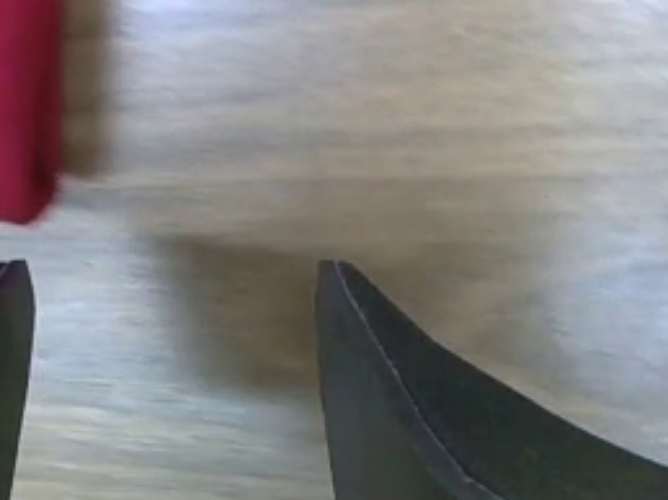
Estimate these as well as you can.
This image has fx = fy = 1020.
is the spot at [501, 416] behind the spot at [282, 199] depth-wise

no

is the spot at [599, 423] behind the spot at [357, 372] depth-wise

yes

Checking: how far is the spot at [192, 101] from my camera right now? Round it.

7 inches.

depth from camera for the spot at [640, 356]
Round it.

Maybe 7 inches.

distance from camera to the spot at [352, 101]? Round it.

I'd say 6 inches.

